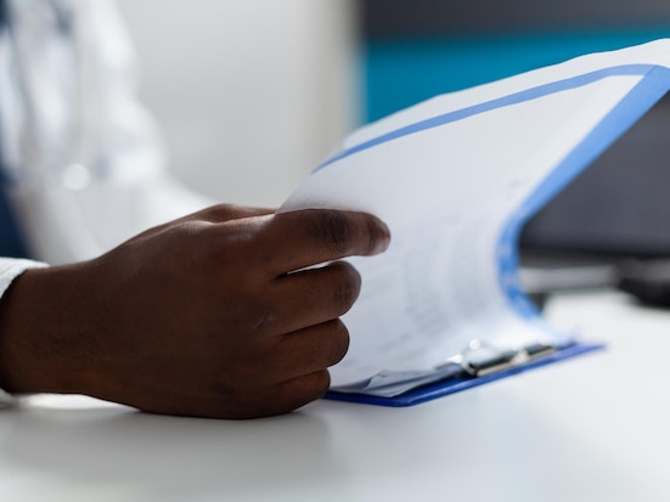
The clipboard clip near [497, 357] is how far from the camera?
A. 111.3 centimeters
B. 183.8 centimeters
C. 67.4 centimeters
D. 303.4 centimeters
C.
